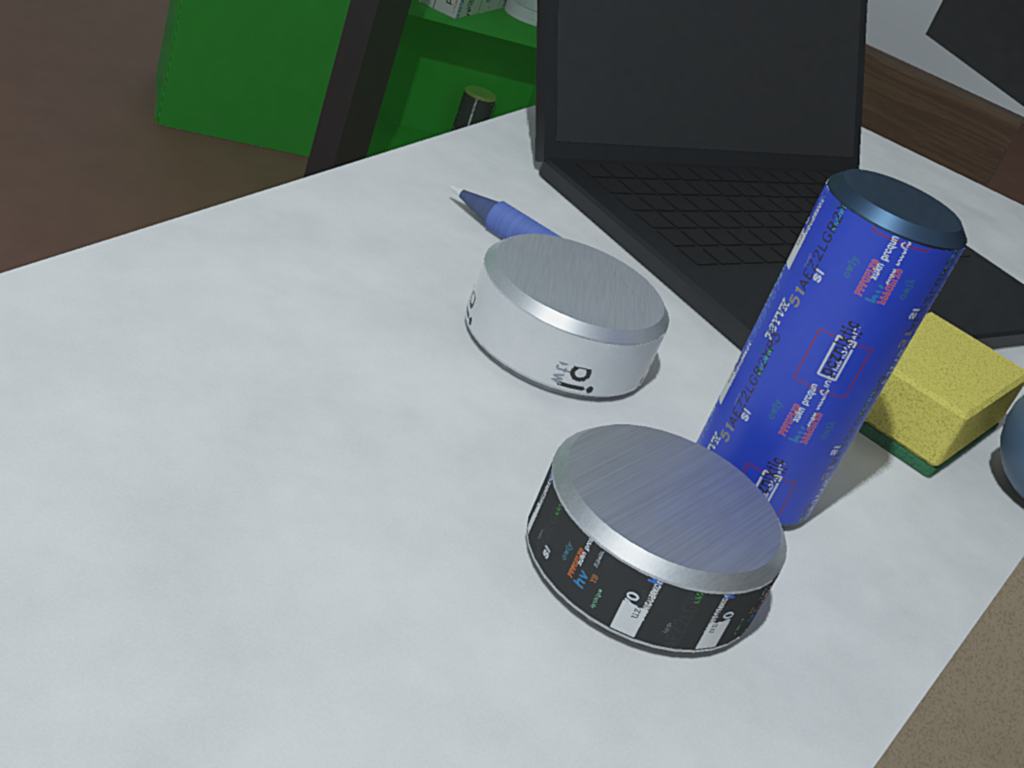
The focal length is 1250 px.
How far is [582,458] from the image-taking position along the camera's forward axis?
420mm

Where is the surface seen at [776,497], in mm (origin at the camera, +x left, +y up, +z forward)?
(-101, -43, 476)

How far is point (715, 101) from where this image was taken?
796mm

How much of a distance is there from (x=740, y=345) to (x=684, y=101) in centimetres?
23.0

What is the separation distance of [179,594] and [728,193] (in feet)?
1.634

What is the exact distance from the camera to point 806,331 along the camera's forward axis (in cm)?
44.5

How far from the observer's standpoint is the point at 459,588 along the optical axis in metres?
0.399

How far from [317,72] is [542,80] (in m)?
1.527

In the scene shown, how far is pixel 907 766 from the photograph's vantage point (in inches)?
14.82

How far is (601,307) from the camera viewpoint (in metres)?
0.521

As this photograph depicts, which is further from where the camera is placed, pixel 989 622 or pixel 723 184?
pixel 723 184

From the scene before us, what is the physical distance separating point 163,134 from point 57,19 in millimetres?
470

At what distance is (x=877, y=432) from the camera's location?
1.891ft

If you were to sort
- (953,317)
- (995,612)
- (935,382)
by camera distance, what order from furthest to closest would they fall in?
(953,317), (935,382), (995,612)

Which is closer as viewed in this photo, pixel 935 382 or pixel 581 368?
pixel 581 368

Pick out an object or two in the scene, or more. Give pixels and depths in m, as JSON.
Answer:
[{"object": "sponge", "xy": [941, 397], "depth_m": 0.555}]

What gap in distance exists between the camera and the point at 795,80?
844 mm

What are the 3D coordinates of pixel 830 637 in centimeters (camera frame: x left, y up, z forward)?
(-11.3, -9.0, 44.2)
